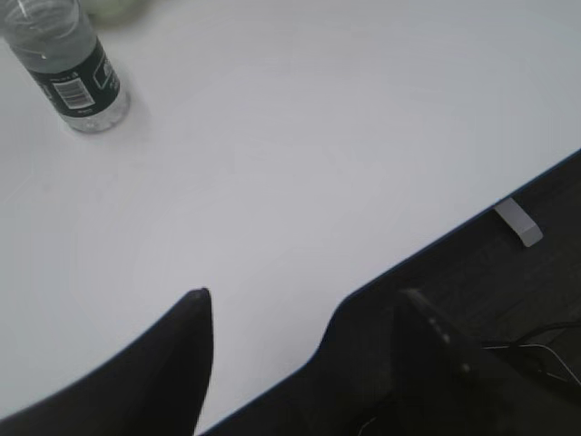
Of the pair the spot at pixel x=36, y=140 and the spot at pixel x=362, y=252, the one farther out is the spot at pixel x=36, y=140.
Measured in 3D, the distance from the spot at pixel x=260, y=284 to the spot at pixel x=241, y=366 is 0.059 meters.
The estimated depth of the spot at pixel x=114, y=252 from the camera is 0.350 meters.
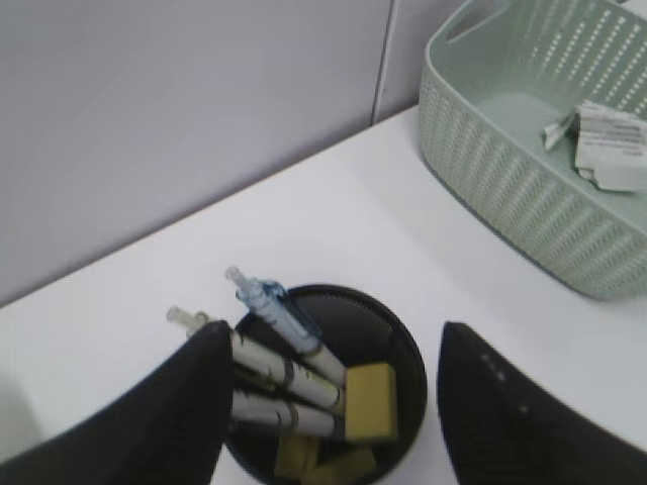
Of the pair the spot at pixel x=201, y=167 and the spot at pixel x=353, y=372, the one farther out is the spot at pixel x=201, y=167.
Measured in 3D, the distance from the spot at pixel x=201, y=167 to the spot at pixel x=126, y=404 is 0.259 meters.
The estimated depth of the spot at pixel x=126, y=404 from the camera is 0.082 meters.
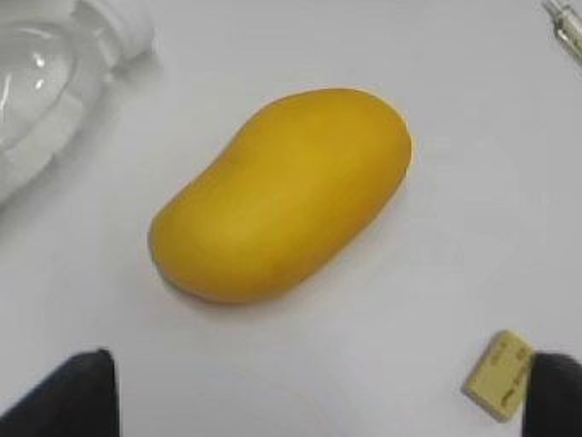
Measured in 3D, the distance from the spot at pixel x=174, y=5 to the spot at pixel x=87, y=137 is 0.079 meters.
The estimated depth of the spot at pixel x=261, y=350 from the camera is 0.345 meters.
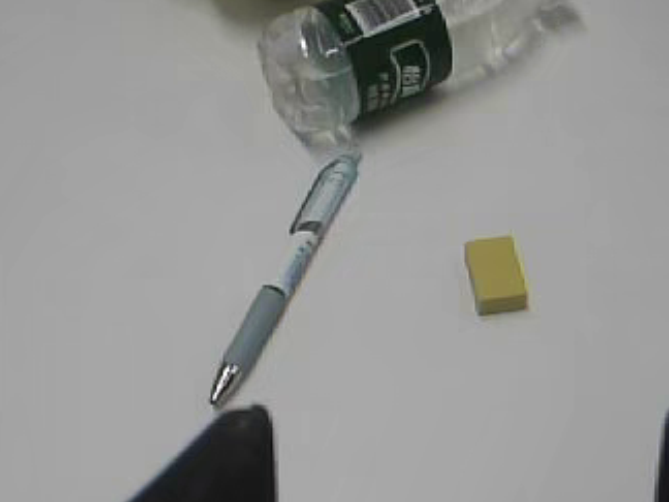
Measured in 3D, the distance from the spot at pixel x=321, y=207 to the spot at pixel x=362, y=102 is 0.055 meters.
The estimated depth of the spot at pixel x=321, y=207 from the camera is 0.464 meters.
